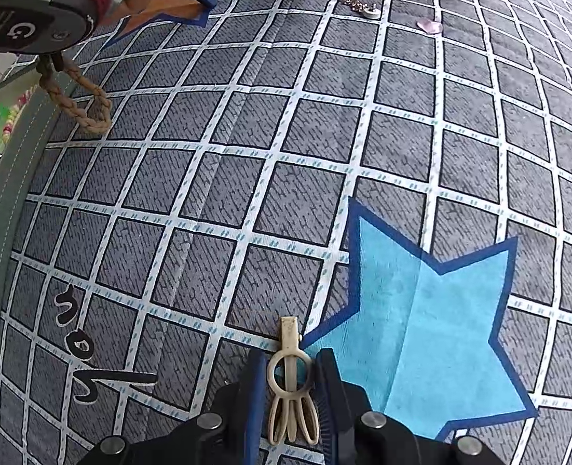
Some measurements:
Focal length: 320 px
Looking through the camera, point (406, 100) is about 13.4 centimetres away.
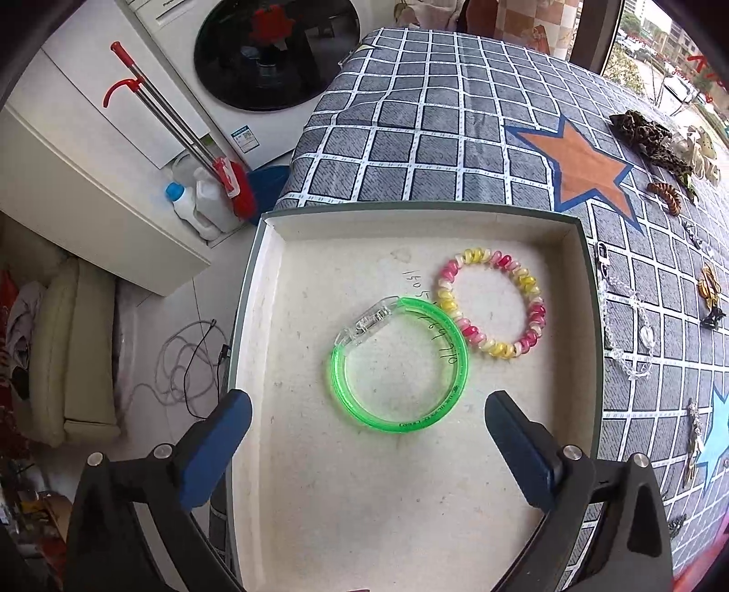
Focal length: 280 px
Looking through the camera, point (491, 495) is about 13.3 centimetres away.
